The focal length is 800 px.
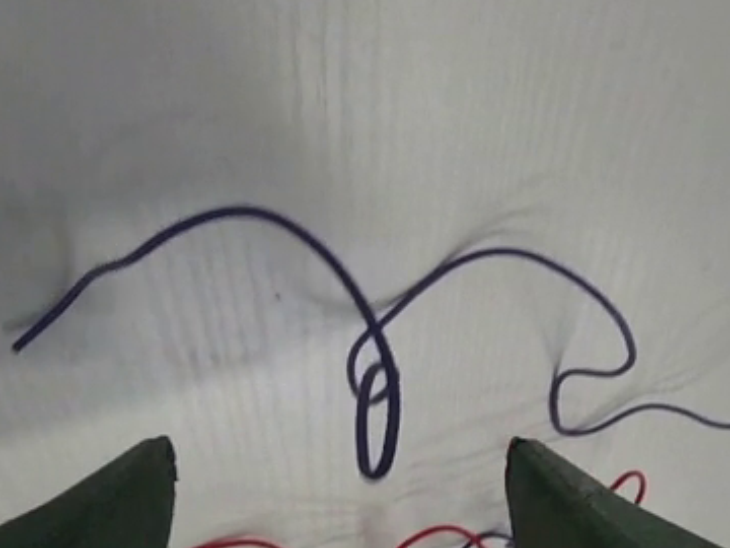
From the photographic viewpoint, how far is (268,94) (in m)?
0.142

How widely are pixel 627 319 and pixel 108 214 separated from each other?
5.70 inches

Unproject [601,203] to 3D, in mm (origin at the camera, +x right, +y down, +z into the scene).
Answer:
(56, -16, 192)

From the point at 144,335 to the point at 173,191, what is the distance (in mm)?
33

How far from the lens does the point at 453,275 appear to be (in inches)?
7.29

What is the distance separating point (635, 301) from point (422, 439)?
69mm

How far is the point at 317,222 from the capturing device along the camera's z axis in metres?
0.162

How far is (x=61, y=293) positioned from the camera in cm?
14.7

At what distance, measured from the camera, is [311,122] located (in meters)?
0.149

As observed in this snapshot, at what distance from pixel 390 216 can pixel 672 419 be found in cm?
15.0

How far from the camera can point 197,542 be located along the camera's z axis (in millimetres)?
203

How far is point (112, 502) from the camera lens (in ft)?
0.347

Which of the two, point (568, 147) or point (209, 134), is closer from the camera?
point (209, 134)

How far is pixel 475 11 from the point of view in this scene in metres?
0.150

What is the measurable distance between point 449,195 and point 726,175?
8.0cm

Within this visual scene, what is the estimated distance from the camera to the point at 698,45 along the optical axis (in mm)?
176

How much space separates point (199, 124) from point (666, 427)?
0.197 m

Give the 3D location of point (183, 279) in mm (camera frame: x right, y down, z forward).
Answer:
(-36, 1, 156)

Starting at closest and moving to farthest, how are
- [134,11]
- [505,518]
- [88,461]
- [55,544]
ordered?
1. [55,544]
2. [134,11]
3. [88,461]
4. [505,518]

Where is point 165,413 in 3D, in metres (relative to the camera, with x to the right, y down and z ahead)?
(-0.044, 0.031, 0.173)

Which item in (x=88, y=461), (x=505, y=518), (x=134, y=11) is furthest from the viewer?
(x=505, y=518)

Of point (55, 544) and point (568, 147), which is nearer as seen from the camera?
point (55, 544)

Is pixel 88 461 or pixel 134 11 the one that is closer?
pixel 134 11
